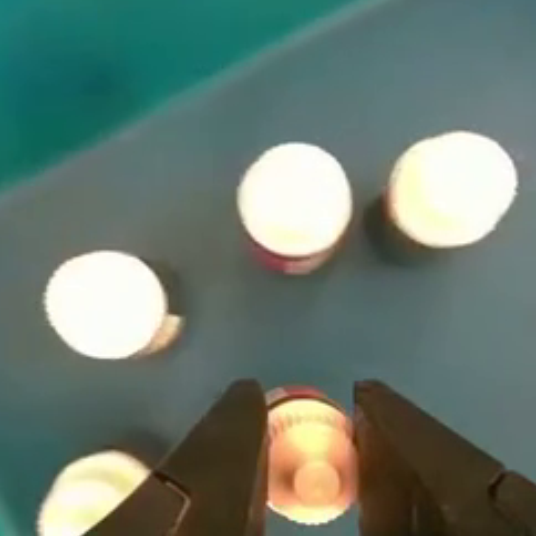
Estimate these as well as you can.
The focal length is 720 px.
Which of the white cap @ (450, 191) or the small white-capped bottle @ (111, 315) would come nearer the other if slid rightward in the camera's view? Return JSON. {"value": "the small white-capped bottle"}
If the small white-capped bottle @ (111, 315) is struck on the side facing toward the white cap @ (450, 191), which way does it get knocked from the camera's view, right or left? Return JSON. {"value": "left"}
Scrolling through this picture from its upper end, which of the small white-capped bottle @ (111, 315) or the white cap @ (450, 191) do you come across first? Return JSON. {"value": "the white cap"}
